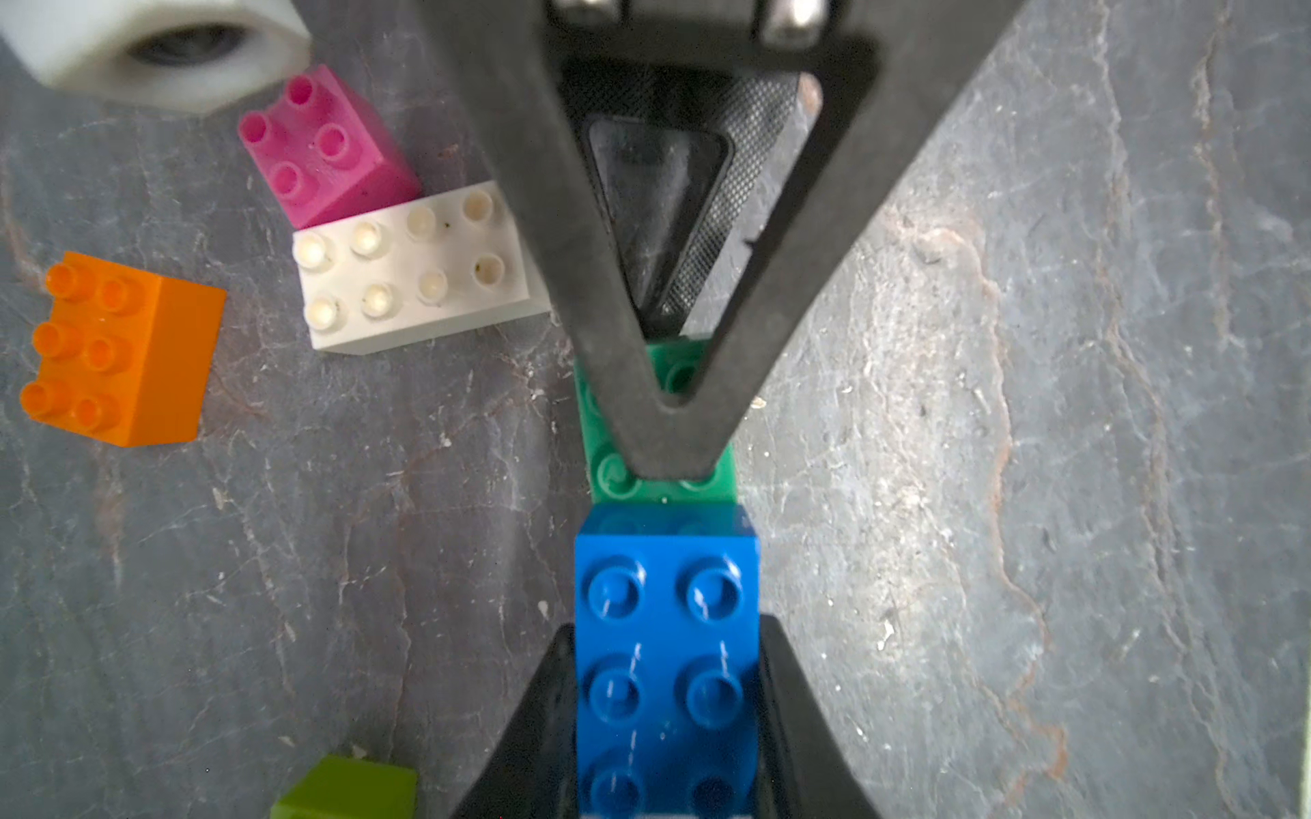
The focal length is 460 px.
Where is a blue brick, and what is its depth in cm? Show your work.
Position in the image: (666, 561)
Edge pixels: (577, 660), (758, 660)
Size in pixels = 758 - 577 = 181 px
True size: about 3.0 cm
Depth = focal length * true size / size in pixels = 460 * 3.0 / 181 = 7.6 cm
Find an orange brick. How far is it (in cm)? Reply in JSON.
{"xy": [125, 342], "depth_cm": 13.1}
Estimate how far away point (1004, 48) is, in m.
0.13
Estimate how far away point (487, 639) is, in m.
0.14
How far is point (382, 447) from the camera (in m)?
0.14
